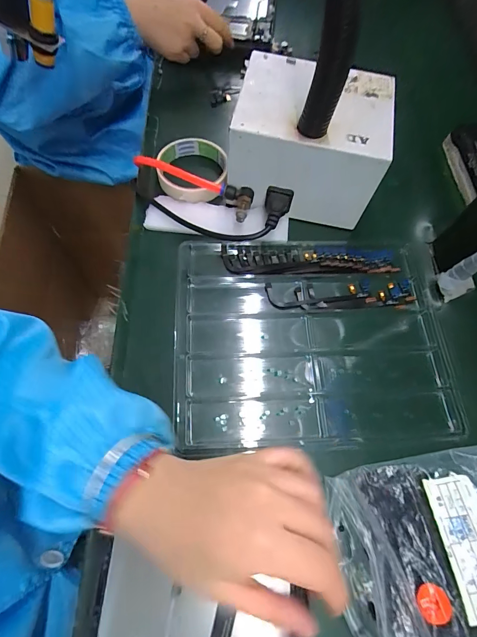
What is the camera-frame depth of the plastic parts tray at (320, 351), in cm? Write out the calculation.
Edge pixels: (174, 349), (448, 349)
Physical size across the line of sight ≈ 27.5 cm
Apparent size = 448 - 174 = 274 px
Focal length ≈ 350 px
Depth = focal length · physical size / apparent size = 350 · 27.5 / 274 = 35.1 cm
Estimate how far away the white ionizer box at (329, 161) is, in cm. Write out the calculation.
Edge pixels: (229, 127), (393, 157)
Physical size across the line of sight ≈ 18.2 cm
Apparent size = √((393 - 229)² + (157 - 127)²) = 167 px
Depth = focal length · physical size / apparent size = 350 · 18.2 / 167 = 38.1 cm
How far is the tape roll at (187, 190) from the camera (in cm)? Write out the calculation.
Edge pixels: (156, 170), (227, 170)
Physical size across the line of sight ≈ 8.5 cm
Apparent size = 227 - 156 = 71 px
Depth = focal length · physical size / apparent size = 350 · 8.5 / 71 = 41.9 cm
